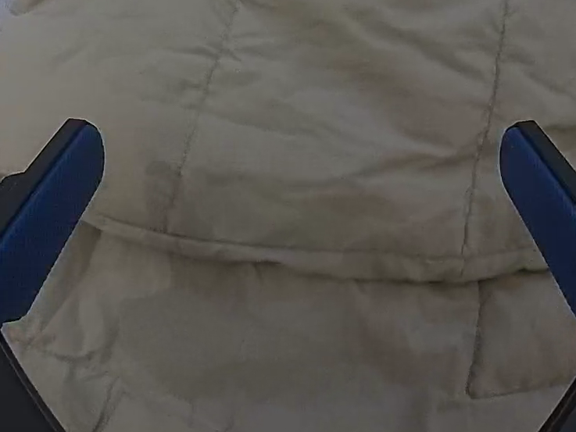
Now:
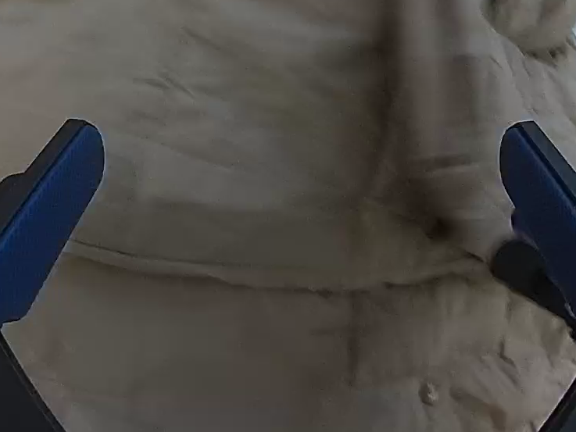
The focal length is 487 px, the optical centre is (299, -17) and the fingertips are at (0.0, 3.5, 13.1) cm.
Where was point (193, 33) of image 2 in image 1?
out of view
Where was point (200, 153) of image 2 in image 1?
[254, 120]
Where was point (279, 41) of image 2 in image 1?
out of view
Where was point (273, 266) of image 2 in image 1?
[355, 249]
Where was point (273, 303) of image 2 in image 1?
[366, 296]
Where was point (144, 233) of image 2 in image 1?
[195, 212]
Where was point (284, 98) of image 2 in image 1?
[350, 50]
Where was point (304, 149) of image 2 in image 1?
[382, 105]
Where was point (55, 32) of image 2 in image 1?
[99, 17]
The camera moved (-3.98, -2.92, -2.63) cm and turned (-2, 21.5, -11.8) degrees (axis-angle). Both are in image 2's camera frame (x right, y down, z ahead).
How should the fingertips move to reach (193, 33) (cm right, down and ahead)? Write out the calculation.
Same point in image 1: out of view, so can't triangulate
Depth ≈ 16.7 cm
Right of the camera = (x - centre x) * depth / focal length = (193 - 299) * 16.7 / 487 = -3.6 cm
Down from the camera = (y - centre y) * depth / focal length = (33 - (-17)) * 16.7 / 487 = 1.7 cm
Offset = (right, down, depth) - fingertips = (-3.6, 1.7, 16.7) - (0.0, 3.5, 13.1) = (-3.6, -1.8, 3.6) cm
Between the fingers? no
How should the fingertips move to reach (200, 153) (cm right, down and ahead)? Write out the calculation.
Same point in image 1: (254, 120)
Lens distortion: small
Without the rotation = (254, 120) rotated by (2, -21.5, 11.8) degrees = (26, 84)
Disparity in x = 26 - 200 = -174 px
Pixels from centre = 26 - 299 = -273 px
Depth = (focal length * move right - pixels from centre * move ahead) / disparity = (487 * (-3.98) - (-273) * (-2.63)) / (-174) = (-1938.26 - 717.99) / (-174) = -2656.25 / (-174) = 15.3 cm
Right of the camera ≈ -3.3 cm
Down from the camera ≈ 5.7 cm
Offset = (right, down, depth) - fingertips = (-3.3, 5.7, 15.3) - (0.0, 3.5, 13.1) = (-3.3, 2.2, 2.2) cm
Between the fingers? no
